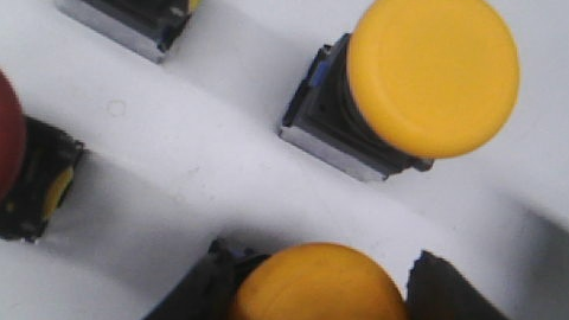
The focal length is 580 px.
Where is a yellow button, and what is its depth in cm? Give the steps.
Location: (433, 62)
Endpoints: (371, 7), (495, 131)
Span in pixels = √((495 - 371)² + (131 - 7)²) = 175 px
Real span ≈ 3.8 cm
Depth = focal length · real span / span in pixels = 580 · 3.8 / 175 = 12.6 cm
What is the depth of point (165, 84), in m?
0.18
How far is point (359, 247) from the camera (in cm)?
19.2
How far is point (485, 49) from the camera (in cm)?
12.5
